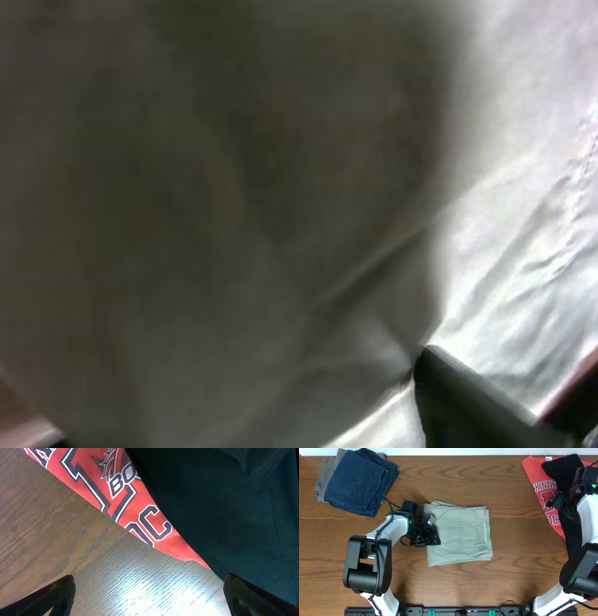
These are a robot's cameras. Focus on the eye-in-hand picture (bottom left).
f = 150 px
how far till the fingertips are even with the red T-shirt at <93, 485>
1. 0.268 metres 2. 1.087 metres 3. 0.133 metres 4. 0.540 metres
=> 3. 0.133 metres
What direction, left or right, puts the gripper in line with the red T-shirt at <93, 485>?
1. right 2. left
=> 2. left
